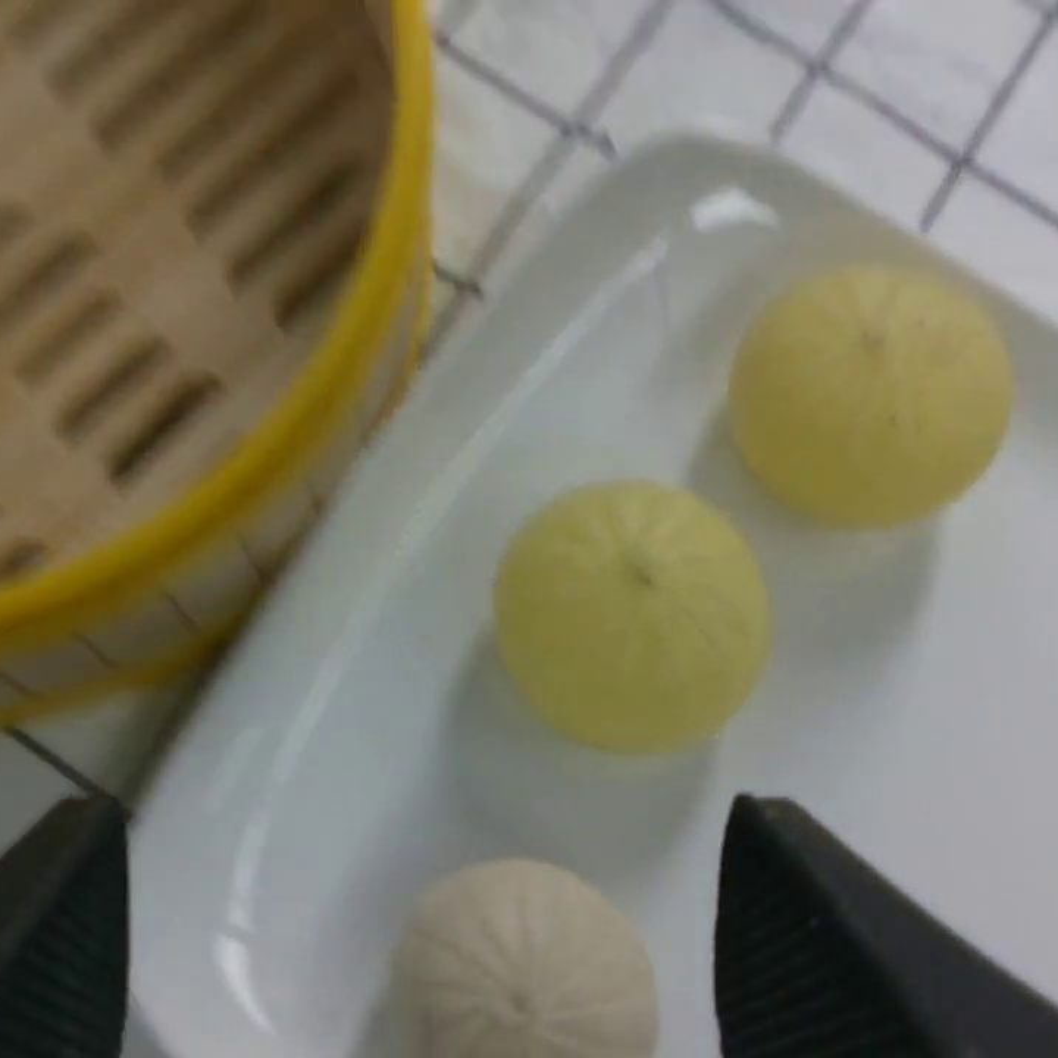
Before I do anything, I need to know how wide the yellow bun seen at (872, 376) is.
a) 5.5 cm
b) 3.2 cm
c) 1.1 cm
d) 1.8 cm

a

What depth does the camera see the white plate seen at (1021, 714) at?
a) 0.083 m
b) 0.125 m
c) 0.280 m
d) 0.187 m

c

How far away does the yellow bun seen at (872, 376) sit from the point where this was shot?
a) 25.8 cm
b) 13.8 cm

a

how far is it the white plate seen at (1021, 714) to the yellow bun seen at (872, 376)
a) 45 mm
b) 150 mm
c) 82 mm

c

